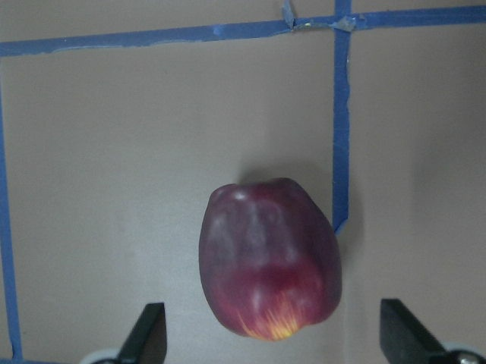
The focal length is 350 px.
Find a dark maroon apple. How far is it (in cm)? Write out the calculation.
Location: (270, 262)
Edges: (259, 183), (279, 339)
Size in the image = √((279 − 259)² + (339 − 183)²) = 157 px
Actual size ≈ 8.0 cm
Depth = focal length × actual size ÷ size in the image = 350 × 8.0 ÷ 157 = 17.8 cm
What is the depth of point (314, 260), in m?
0.179
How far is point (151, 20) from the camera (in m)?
0.232
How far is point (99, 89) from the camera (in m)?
0.242
